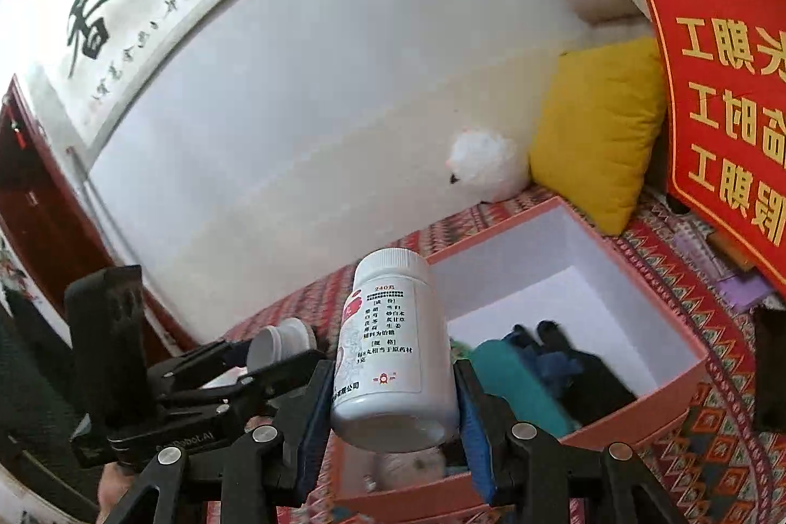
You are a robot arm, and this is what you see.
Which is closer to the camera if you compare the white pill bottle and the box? That would be the white pill bottle.
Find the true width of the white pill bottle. Approximately 3.0 centimetres.
